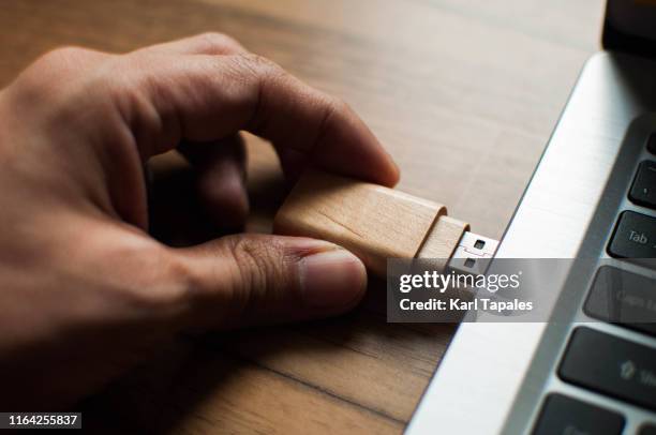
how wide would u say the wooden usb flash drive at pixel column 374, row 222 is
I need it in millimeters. 17 mm.
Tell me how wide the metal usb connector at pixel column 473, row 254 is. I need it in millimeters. 11 mm.
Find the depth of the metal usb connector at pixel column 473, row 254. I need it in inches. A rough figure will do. 9 in.
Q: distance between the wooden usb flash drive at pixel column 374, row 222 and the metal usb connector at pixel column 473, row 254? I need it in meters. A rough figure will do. 0.02 m.
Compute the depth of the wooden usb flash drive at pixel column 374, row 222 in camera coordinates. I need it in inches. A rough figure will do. 9 in.
